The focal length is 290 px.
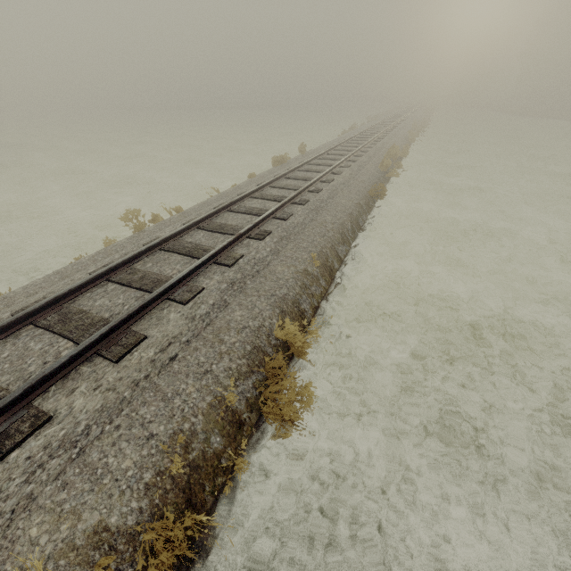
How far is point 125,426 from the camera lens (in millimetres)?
3379

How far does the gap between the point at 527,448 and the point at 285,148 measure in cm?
2616

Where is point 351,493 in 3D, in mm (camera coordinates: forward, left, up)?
(3559, -817, -2597)

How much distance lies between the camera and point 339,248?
25.4 ft

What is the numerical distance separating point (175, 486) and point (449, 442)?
3674mm

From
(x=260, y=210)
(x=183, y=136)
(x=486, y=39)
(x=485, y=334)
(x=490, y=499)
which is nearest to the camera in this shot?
(x=490, y=499)

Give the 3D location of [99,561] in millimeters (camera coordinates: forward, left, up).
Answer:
(2471, 1610, -2390)

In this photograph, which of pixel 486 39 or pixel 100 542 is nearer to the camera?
pixel 100 542

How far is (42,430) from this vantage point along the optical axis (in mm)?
3193

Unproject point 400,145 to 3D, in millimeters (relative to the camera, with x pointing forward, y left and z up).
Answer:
(20203, -8113, 9881)

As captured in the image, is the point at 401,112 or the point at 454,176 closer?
the point at 454,176

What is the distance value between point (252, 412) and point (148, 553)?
1756 mm

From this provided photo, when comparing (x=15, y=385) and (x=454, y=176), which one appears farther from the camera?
(x=454, y=176)

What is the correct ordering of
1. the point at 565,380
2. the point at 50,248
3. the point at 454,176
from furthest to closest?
the point at 454,176 → the point at 50,248 → the point at 565,380

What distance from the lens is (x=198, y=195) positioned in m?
14.4

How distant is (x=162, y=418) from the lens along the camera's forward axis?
11.3 feet

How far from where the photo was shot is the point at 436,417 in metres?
4.42

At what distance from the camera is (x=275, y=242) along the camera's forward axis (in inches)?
280

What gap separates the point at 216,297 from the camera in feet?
17.3

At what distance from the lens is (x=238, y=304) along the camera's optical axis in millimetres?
5254

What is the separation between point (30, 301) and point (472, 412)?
7793mm
